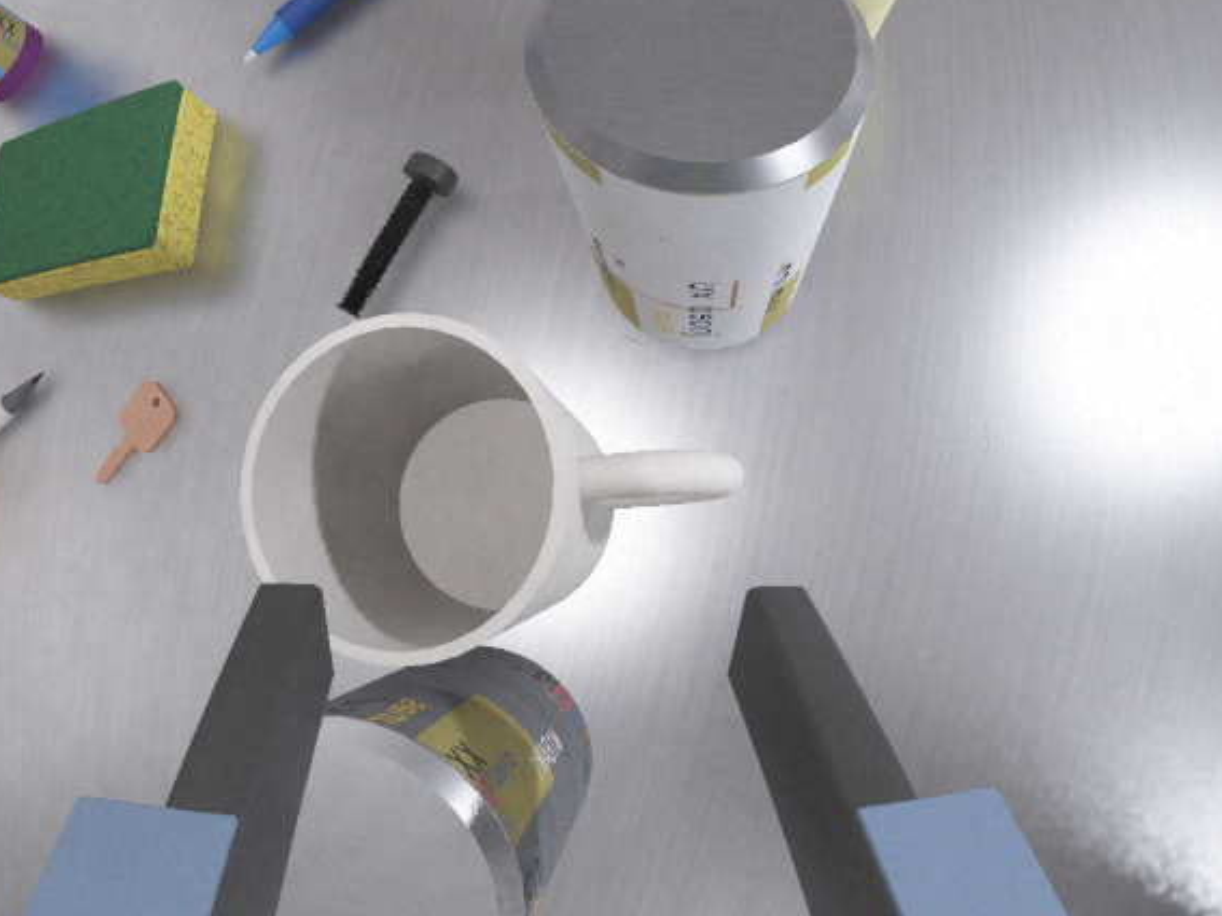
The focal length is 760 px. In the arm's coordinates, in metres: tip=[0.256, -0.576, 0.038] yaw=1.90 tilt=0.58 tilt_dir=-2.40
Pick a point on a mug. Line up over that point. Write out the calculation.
Mug: pixel (438, 488)
Spot straight below the gripper: (604, 590)
Offset right in the image ≈ -0.054 m
Offset up in the image ≈ 0.032 m
Image right, in the arm's axes = (cos(yaw), sin(yaw)) = (cos(1.90), sin(1.90)) = (-0.323, 0.946)
Image up, in the arm's axes = (-sin(yaw), cos(yaw)) = (-0.946, -0.323)
Move = offset right × image right + offset up × image up = -0.054 × (-0.323, 0.946) + 0.032 × (-0.946, -0.323) = (-0.013, -0.061) m
Goal = tip + move = (0.256, -0.576) + (-0.013, -0.061) = (0.243, -0.637) m
Length of the move = √((-0.013)² + (-0.061)²) = 0.062 m
Lined up to begin with (within 0.02 m)? 0.062 ≥ 0.02, so no
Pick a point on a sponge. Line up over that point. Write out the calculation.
Sponge: pixel (98, 197)
Spot straight below the gripper: (604, 590)
Offset right in the image ≈ -0.193 m
Offset up in the image ≈ 0.148 m
Image right, in the arm's axes = (cos(yaw), sin(yaw)) = (cos(1.90), sin(1.90)) = (-0.323, 0.946)
Image up, in the arm's axes = (-sin(yaw), cos(yaw)) = (-0.946, -0.323)
Move = offset right × image right + offset up × image up = -0.193 × (-0.323, 0.946) + 0.148 × (-0.946, -0.323) = (-0.078, -0.230) m
Goal = tip + move = (0.256, -0.576) + (-0.078, -0.230) = (0.178, -0.806) m
Length of the move = √((-0.078)² + (-0.230)²) = 0.243 m
Lined up to begin with (within 0.02 m)? 0.243 ≥ 0.02, so no
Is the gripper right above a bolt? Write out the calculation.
Bolt: pixel (399, 225)
Spot straight below the gripper: (604, 590)
Offset right in the image ≈ -0.067 m
Offset up in the image ≈ 0.121 m
Image right, in the arm's axes = (cos(yaw), sin(yaw)) = (cos(1.90), sin(1.90)) = (-0.323, 0.946)
Image up, in the arm's axes = (-sin(yaw), cos(yaw)) = (-0.946, -0.323)
Move = offset right × image right + offset up × image up = -0.067 × (-0.323, 0.946) + 0.121 × (-0.946, -0.323) = (-0.093, -0.102) m
Goal = tip + move = (0.256, -0.576) + (-0.093, -0.102) = (0.163, -0.678) m
Length of the move = √((-0.093)² + (-0.102)²) = 0.138 m
Lined up (within 0.02 m)? 0.138 ≥ 0.02, so no
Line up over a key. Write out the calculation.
Key: pixel (141, 425)
Spot straight below the gripper: (604, 590)
Offset right in the image ≈ -0.181 m
Offset up in the image ≈ 0.058 m
Image right, in the arm's axes = (cos(yaw), sin(yaw)) = (cos(1.90), sin(1.90)) = (-0.323, 0.946)
Image up, in the arm's axes = (-sin(yaw), cos(yaw)) = (-0.946, -0.323)
Move = offset right × image right + offset up × image up = -0.181 × (-0.323, 0.946) + 0.058 × (-0.946, -0.323) = (0.004, -0.190) m
Goal = tip + move = (0.256, -0.576) + (0.004, -0.190) = (0.260, -0.766) m
Length of the move = √(0.004² + (-0.190)²) = 0.190 m
Lined up to begin with (within 0.02 m)? 0.190 ≥ 0.02, so no
